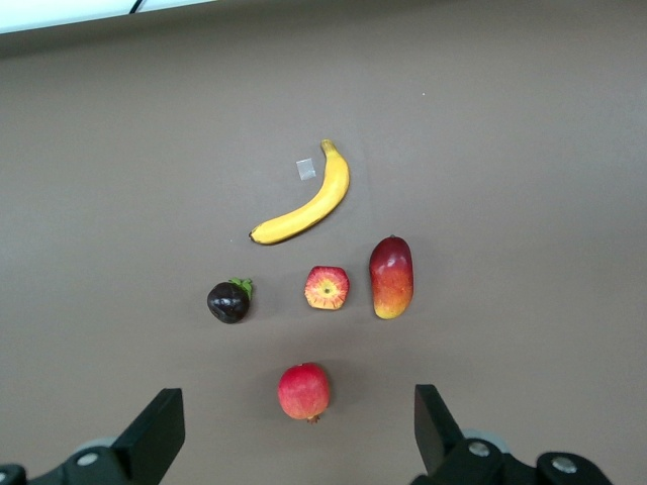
In the gripper frame, how far must I translate up or down so I'm aligned with the banana?
Answer: 8.9 cm up
how far till the fingertips are even with the banana
Answer: 42.4 cm
How far is the apple laterally from where the fingertips are?
Answer: 1.0 cm right
How far back from the lens is the apple?
Answer: 55.7 cm
